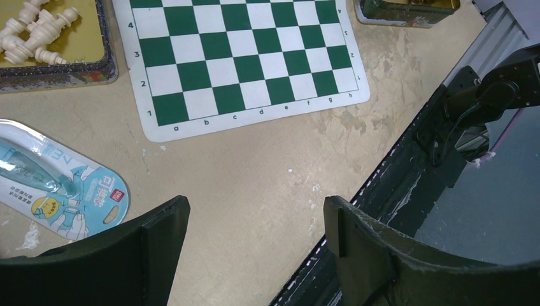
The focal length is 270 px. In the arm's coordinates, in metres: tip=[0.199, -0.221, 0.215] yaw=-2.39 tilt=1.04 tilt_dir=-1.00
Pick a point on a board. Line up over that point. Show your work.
Board: pixel (239, 63)
Spot straight below the gripper: (218, 204)
Offset right in the picture ≈ 0.020 m
Offset up in the picture ≈ 0.187 m
Picture right, in the arm's axes = (cos(yaw), sin(yaw)) = (cos(-2.39), sin(-2.39)) = (-0.731, -0.683)
Picture up, in the arm's axes = (-sin(yaw), cos(yaw)) = (0.683, -0.731)
Move = offset right × picture right + offset up × picture up = 0.020 × (-0.731, -0.683) + 0.187 × (0.683, -0.731) = (0.113, -0.150) m
Target = tip + move = (0.199, -0.221) + (0.113, -0.150) = (0.312, -0.371) m
Length of the move = √(0.113² + (-0.150)²) = 0.188 m
Lined up before moving (within 0.02 m)? 0.188 ≥ 0.02, so no
